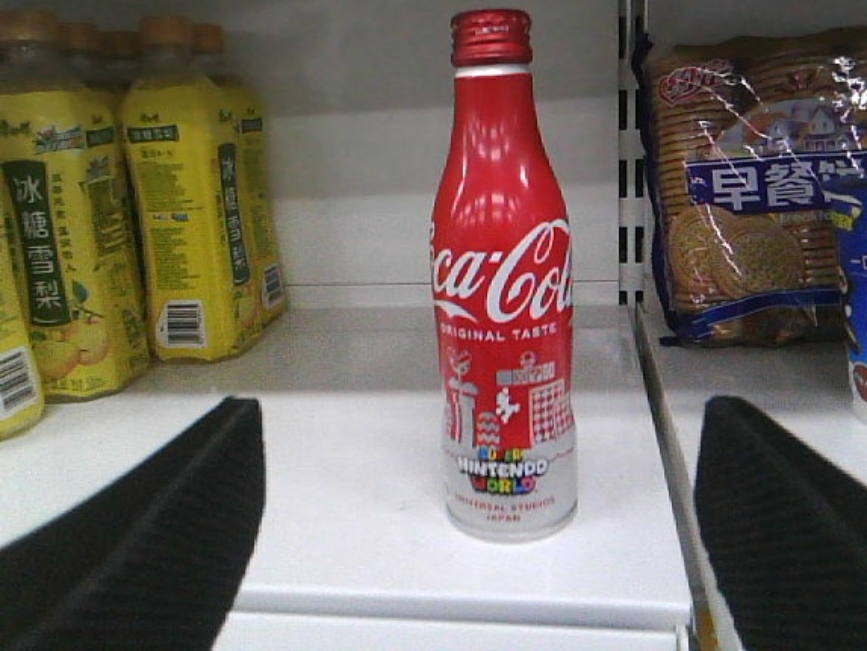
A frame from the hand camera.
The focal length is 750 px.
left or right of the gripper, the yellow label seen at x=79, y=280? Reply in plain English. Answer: To bring the tool in line with the yellow label seen at x=79, y=280, nudge it left.
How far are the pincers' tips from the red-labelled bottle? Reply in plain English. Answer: Measured at the fingertips, my distance to the red-labelled bottle is 14 centimeters.
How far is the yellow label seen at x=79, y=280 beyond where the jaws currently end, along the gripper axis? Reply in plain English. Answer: Counting only the direction the gripper points, the yellow label seen at x=79, y=280 is ahead of the jaw tips by 29 centimeters.
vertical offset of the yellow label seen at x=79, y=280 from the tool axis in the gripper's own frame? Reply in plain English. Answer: For the arm to point straight at the yellow label seen at x=79, y=280, its up/down shift in the gripper's frame is 9 centimeters down.
